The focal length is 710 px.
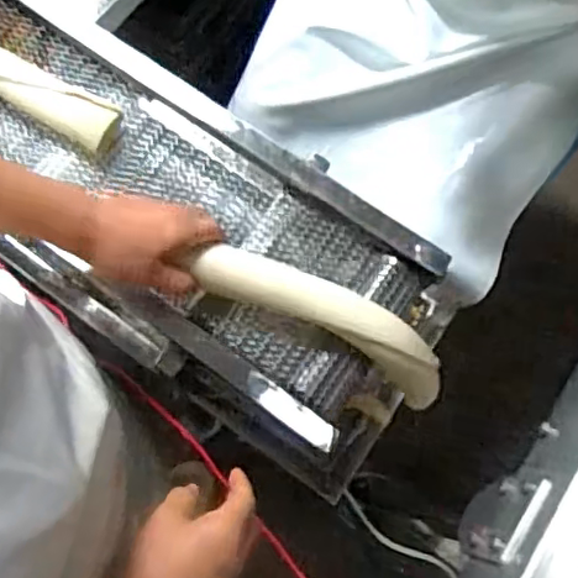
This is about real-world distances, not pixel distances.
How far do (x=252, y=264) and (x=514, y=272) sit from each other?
997 mm

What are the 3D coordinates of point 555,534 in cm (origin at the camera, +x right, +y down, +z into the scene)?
(22.8, 21.0, 65.2)

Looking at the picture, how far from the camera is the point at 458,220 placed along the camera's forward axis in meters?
0.848

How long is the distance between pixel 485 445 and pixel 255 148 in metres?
0.891

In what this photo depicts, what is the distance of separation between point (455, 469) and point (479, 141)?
0.745 meters

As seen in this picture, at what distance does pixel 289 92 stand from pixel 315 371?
372mm

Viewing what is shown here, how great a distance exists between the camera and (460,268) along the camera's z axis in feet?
2.798

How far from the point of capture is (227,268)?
640mm

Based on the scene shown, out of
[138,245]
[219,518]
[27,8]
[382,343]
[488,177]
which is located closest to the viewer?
[219,518]

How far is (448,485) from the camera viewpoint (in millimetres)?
1361

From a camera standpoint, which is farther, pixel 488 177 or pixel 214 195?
pixel 488 177

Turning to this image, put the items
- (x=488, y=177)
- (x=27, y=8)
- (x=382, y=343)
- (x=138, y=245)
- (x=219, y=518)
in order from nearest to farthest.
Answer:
(x=219, y=518)
(x=138, y=245)
(x=382, y=343)
(x=27, y=8)
(x=488, y=177)

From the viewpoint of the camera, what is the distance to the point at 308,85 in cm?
86.3

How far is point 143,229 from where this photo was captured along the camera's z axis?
0.596 m

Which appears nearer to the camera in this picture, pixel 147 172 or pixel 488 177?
pixel 147 172

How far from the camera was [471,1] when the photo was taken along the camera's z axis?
80.2 centimetres

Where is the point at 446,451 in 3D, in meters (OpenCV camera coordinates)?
(0.296, 0.305, 1.404)

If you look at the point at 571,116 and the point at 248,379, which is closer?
the point at 248,379

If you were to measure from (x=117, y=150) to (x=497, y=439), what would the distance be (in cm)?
97.3

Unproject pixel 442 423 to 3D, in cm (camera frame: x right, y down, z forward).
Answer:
(29.6, 25.8, 143.5)

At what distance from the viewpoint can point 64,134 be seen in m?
0.698

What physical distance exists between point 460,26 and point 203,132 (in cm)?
33.8

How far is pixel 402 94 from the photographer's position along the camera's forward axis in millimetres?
851
